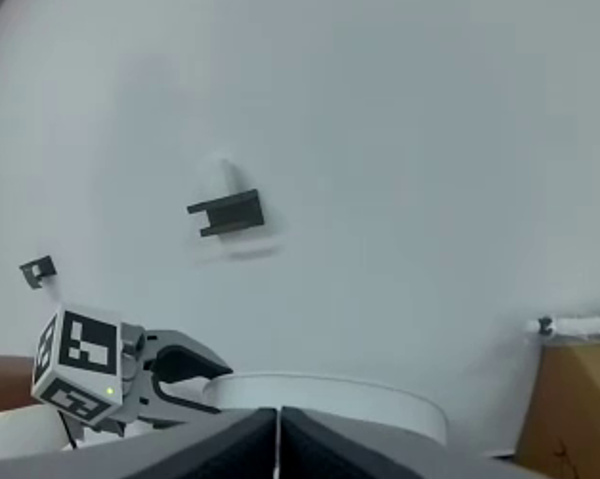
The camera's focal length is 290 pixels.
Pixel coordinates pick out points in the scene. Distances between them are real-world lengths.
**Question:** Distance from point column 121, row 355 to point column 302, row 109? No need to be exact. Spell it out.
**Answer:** Six hundred forty-four millimetres

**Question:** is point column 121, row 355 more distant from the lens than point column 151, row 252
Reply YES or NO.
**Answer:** NO

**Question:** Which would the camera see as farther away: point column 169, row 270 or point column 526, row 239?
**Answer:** Point column 169, row 270

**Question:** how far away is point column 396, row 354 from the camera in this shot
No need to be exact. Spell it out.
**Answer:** Seven hundred sixty-seven millimetres

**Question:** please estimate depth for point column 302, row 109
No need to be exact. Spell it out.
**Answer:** Six hundred seventy-seven millimetres

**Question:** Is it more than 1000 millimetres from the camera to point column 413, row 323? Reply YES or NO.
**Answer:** NO

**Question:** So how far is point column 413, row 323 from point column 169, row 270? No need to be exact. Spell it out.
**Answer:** Seven hundred eighty millimetres

